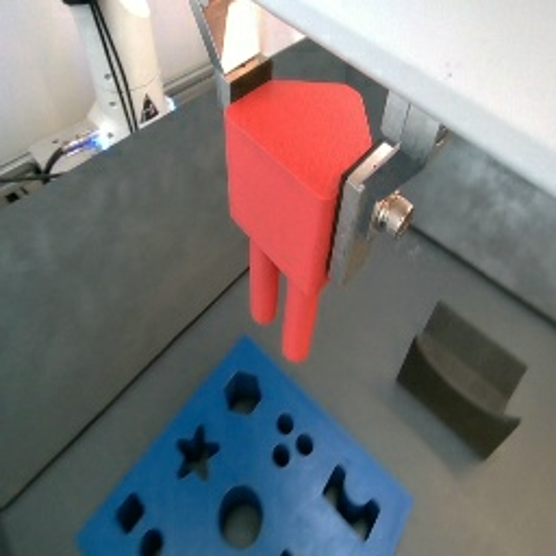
In the depth comparison of the point at (318,66) and the point at (478,422), the closer one is the point at (478,422).
The depth of the point at (385,368) is 46.4 centimetres.
The distance from the camera to the point at (220,465) is 34.5 centimetres.
Measured from the camera, the point at (172,274) is 47.6 centimetres away.
The point at (192,57) lies at roughly 97.2 centimetres from the camera.
The point at (383,457) appears at a camera distance of 40.2 centimetres.
The Euclidean distance from the point at (385,368) to the point at (220,465) measures 24.5 centimetres.
